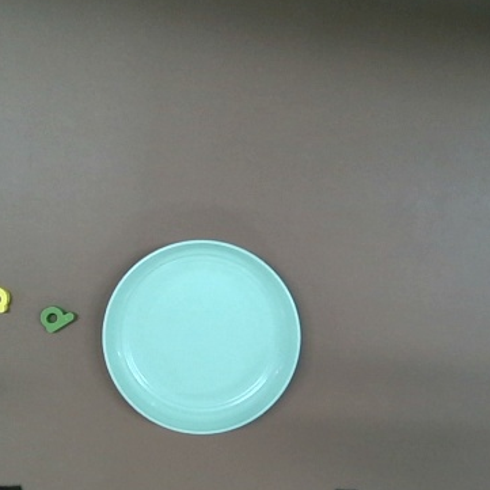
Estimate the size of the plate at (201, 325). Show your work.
True size ≈ 20.0 cm
Opposite edges: (103, 337), (300, 337)
Size in pixels = 300 − 103 = 197 px
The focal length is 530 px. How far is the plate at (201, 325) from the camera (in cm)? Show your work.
Depth = focal length × true size ÷ size in pixels = 530 × 20.0 ÷ 197 = 53.8 cm
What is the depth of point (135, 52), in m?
0.513
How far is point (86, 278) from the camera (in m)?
0.544
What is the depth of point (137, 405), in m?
0.549
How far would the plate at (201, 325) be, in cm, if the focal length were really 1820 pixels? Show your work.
Depth = focal length × true size ÷ size in pixels = 1820 × 20.0 ÷ 197 = 184.8 cm
